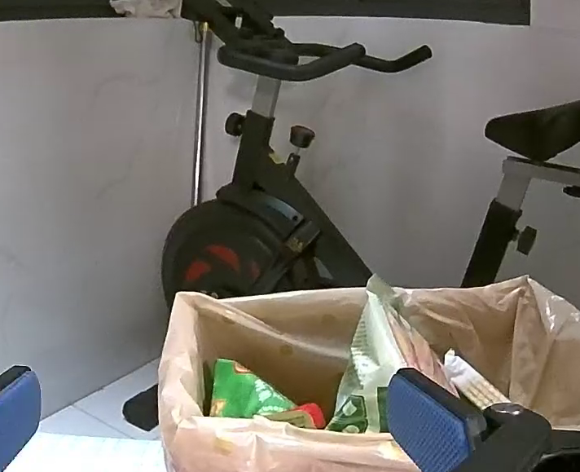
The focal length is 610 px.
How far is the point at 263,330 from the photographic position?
1.574 ft

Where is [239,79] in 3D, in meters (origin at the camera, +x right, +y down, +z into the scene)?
(-0.138, -0.441, 1.675)

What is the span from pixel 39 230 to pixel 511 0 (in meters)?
1.21

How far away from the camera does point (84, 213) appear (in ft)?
4.66

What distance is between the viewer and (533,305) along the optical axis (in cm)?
50.5

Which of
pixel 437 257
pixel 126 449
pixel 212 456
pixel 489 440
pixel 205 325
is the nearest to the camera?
pixel 489 440

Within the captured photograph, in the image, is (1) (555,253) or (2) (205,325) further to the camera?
(1) (555,253)

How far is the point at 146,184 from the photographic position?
1.58 m

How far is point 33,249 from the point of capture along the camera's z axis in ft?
4.30

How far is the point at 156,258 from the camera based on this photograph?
1.65 meters

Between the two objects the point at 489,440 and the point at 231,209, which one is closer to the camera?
the point at 489,440

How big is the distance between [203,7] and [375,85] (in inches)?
18.01

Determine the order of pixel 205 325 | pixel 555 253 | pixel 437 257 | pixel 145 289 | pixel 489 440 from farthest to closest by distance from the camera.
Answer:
1. pixel 145 289
2. pixel 437 257
3. pixel 555 253
4. pixel 205 325
5. pixel 489 440

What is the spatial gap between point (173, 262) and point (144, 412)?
39.6cm

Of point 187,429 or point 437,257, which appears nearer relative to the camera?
point 187,429

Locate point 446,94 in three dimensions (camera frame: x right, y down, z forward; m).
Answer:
(0.370, -0.325, 1.360)

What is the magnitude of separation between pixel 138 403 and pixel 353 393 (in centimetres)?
119.9

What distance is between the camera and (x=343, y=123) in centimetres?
152.3

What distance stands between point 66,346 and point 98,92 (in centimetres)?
64.0

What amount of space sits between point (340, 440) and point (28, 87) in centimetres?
118.2

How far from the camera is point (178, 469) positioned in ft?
1.05

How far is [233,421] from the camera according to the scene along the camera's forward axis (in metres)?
0.33

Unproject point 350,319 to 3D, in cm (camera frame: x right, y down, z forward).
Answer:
(5.1, 6.9, 49.9)
